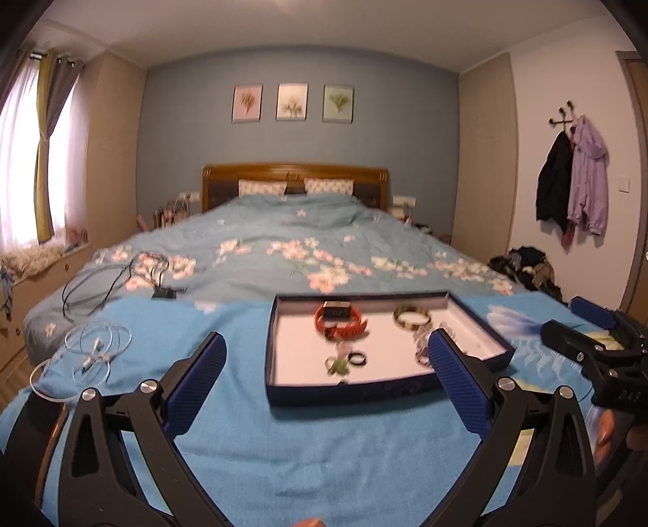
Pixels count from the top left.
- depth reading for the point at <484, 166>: 1.91 meters.
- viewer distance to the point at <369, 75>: 2.00 meters.
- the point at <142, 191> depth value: 2.16 meters.
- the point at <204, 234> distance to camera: 1.08 meters.
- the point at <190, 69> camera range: 1.78 meters.
